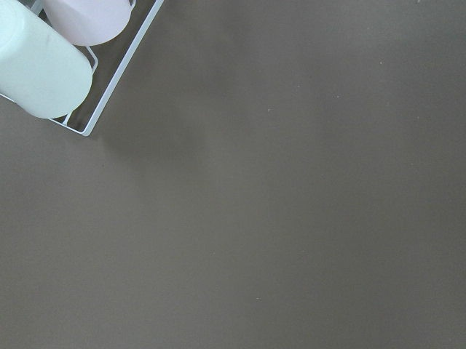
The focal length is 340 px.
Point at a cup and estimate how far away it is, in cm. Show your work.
Pixel: (88, 22)
Edges: (51, 22), (127, 22)
Apparent size = 127 - 51 = 76 px
Actual size ≈ 6.6 cm
Distance = focal length · actual size / apparent size = 340 · 6.6 / 76 = 29.5 cm
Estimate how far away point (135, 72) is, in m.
0.405
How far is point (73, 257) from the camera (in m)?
0.379
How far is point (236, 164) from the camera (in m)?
0.394
